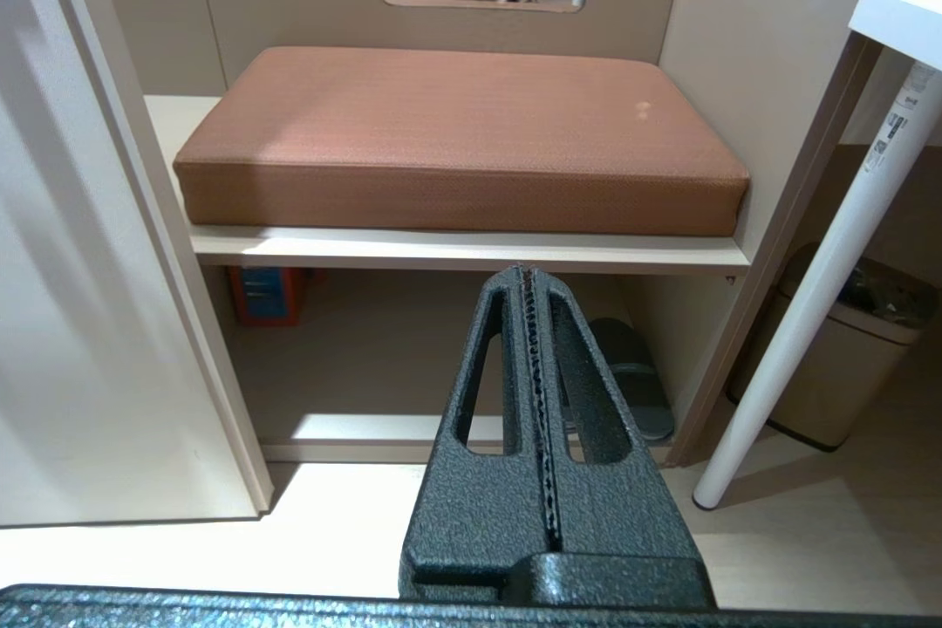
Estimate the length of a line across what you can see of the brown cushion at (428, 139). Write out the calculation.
Real size ~ 68.2 cm
Endpoints: (192, 134), (725, 146)
Size in pixels = sqrt((725 - 192)**2 + (146 - 134)**2) = 533 px
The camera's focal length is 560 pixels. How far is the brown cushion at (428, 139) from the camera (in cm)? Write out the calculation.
Distance = focal length * real size / size in pixels = 560 * 68.2 / 533 = 71.7 cm
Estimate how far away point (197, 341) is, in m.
0.64
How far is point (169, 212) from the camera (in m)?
0.56
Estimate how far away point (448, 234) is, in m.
0.72
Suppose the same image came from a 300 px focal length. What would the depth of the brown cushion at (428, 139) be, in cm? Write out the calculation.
Distance = focal length * real size / size in pixels = 300 * 68.2 / 533 = 38.4 cm
